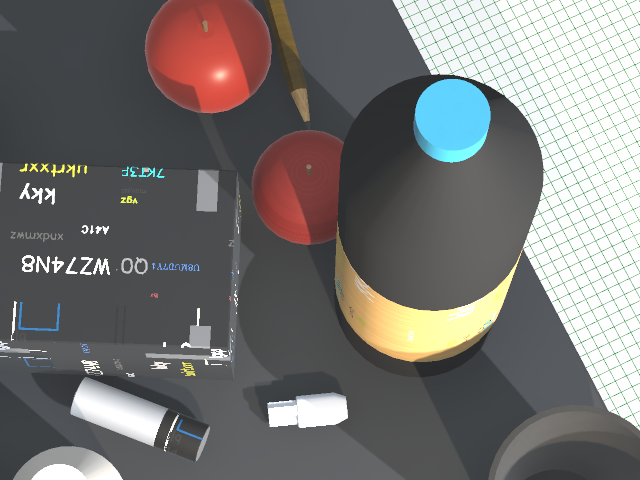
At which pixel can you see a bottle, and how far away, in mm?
[432,221], 937 mm

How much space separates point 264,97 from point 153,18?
78 millimetres

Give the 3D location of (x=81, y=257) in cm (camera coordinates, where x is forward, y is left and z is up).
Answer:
(111.7, 11.8, -0.9)

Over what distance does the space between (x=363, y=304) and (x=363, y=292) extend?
0.89 inches

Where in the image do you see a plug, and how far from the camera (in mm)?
[309,410], 1167 mm

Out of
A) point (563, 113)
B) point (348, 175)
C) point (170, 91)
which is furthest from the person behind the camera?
point (563, 113)

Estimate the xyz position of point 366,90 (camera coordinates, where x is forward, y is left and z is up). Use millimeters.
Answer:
(1224, -25, 81)

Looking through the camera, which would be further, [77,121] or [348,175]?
[77,121]

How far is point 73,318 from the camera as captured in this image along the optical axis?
110.9cm

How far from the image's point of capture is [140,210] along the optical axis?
1.12 metres

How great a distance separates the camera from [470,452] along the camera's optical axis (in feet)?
3.85

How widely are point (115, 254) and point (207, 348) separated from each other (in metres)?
0.07

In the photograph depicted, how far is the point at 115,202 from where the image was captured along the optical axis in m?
1.12

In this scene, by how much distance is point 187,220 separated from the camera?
112.2cm

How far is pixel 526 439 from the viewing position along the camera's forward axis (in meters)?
1.10

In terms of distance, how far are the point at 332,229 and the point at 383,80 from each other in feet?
0.35

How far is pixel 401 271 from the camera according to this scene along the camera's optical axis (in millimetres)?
976

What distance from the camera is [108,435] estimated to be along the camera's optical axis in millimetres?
1175

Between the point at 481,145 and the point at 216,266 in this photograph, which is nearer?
the point at 481,145
